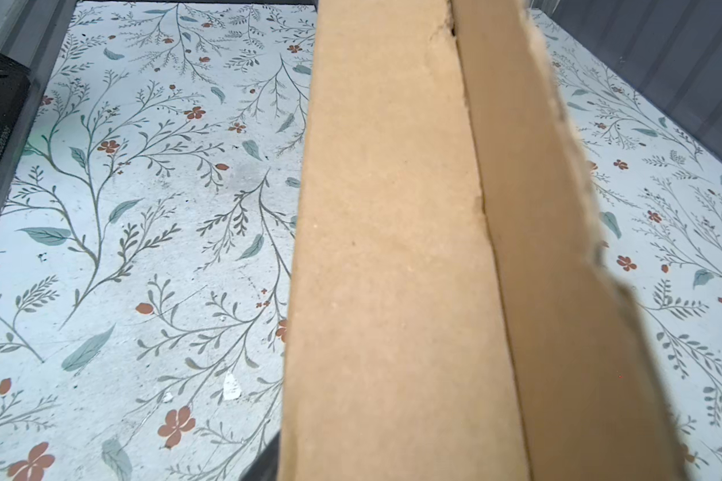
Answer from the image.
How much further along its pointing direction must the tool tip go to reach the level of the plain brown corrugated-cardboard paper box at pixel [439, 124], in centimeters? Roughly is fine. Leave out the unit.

4

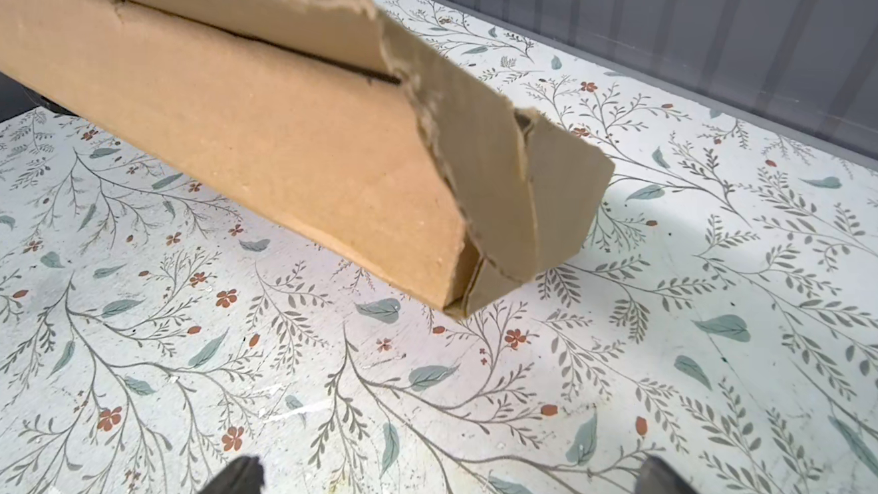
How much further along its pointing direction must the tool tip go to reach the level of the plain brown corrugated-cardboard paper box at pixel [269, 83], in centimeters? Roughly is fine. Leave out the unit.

7

